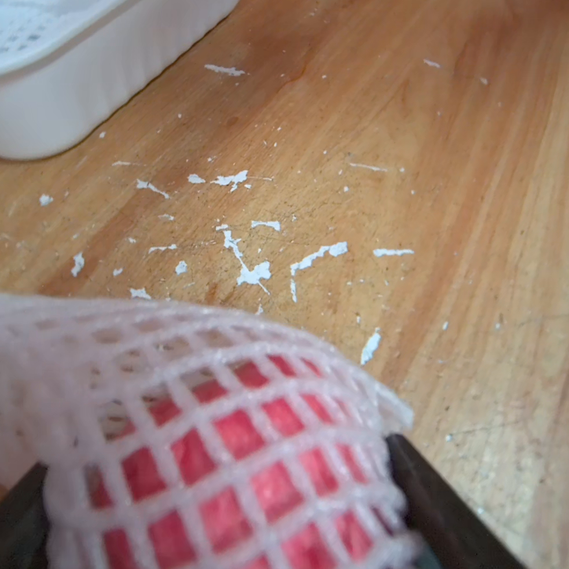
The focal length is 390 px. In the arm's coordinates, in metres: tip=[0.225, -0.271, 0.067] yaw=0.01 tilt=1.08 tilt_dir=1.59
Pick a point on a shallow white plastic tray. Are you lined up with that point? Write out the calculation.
Shallow white plastic tray: at (24, 106)
Spot straight below the gripper: (235, 477)
Gap right in the picture ≈ -0.099 m
Gap up in the picture ≈ 0.138 m
Picture right, in the arm's axes = (cos(yaw), sin(yaw)) = (cos(0.01), sin(0.01)) = (1.000, 0.010)
Picture up, in the arm's axes = (-sin(yaw), cos(yaw)) = (-0.010, 1.000)
Move = gap right × picture right + gap up × picture up = -0.099 × (1.000, 0.010) + 0.138 × (-0.010, 1.000) = (-0.100, 0.137) m
New position = tip + move = (0.225, -0.271) + (-0.100, 0.137) = (0.125, -0.134) m
Distance to move = √((-0.100)² + 0.137²) = 0.170 m
Lined up (within 0.02 m)? 0.170 ≥ 0.02, so no
